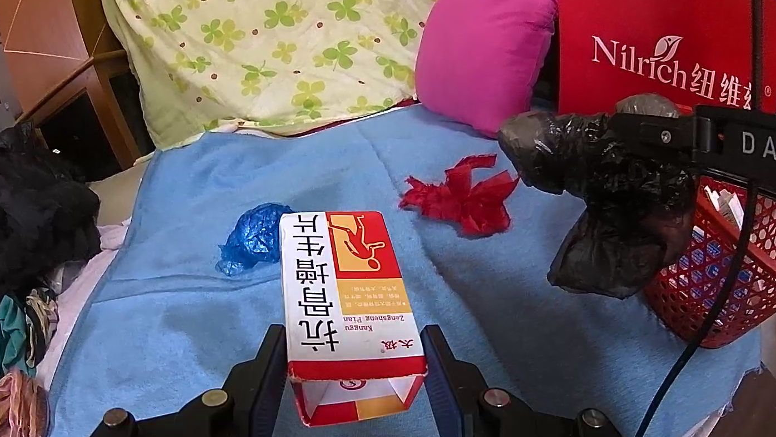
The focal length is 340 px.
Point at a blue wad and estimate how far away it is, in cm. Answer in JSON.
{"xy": [251, 241], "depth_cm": 36.3}
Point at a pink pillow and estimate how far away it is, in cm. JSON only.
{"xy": [485, 41], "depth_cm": 44.7}
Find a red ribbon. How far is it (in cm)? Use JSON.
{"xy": [464, 197], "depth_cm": 34.0}
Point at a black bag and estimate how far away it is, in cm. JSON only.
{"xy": [612, 220], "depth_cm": 12.9}
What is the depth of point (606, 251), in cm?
13.4
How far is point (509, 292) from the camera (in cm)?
27.0
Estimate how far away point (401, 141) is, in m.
0.575
